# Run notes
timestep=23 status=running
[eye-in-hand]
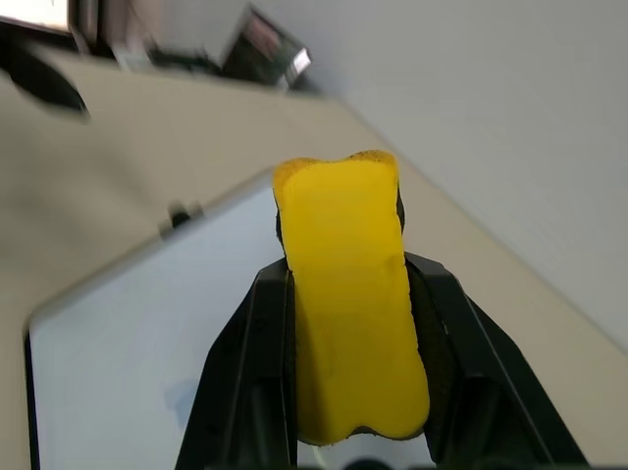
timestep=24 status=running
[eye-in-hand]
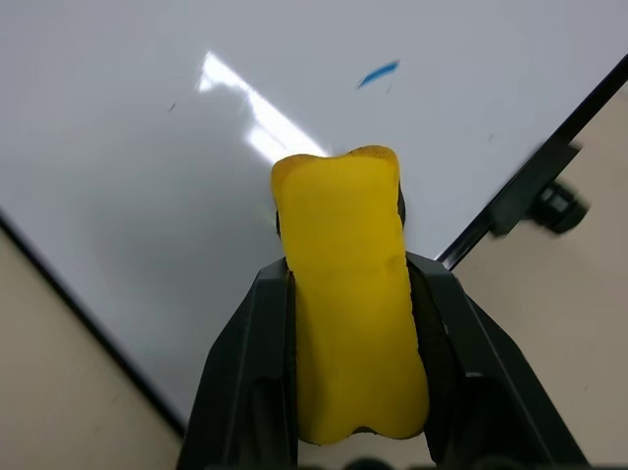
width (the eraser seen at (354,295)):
0.024 m
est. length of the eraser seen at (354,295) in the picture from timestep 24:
0.058 m
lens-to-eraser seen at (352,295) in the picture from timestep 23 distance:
0.079 m
